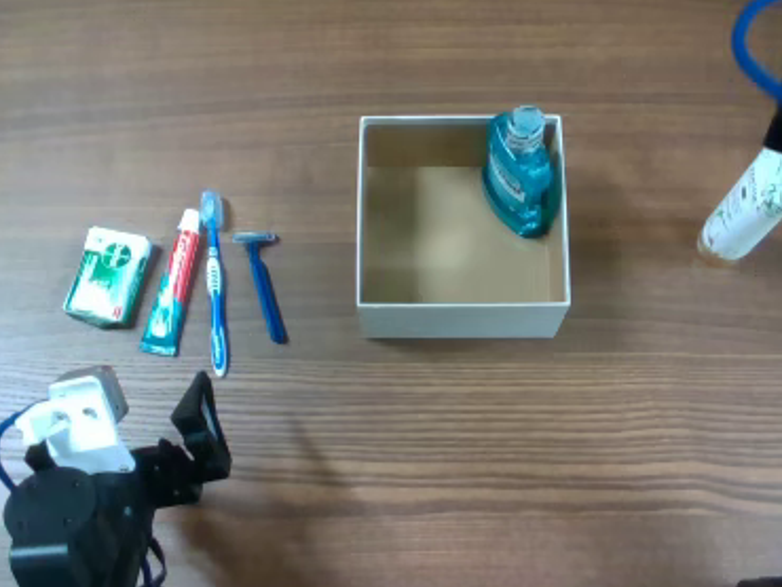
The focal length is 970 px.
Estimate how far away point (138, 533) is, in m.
0.678
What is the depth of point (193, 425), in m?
0.715
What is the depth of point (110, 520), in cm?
62.3
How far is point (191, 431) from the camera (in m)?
0.720
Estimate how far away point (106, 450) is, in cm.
71.0
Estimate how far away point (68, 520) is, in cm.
58.5
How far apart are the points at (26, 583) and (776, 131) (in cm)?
53.0
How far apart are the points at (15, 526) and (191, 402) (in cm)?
17.3
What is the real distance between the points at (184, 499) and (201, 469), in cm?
2.5
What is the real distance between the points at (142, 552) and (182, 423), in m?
0.095
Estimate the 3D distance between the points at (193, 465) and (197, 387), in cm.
6.0
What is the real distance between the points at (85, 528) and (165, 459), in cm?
11.2
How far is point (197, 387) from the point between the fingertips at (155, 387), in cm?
6.1
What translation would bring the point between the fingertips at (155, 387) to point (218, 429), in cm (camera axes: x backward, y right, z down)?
3.6, 6.0, 3.0
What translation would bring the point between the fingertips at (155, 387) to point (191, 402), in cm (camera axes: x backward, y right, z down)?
6.6, 4.5, 0.5
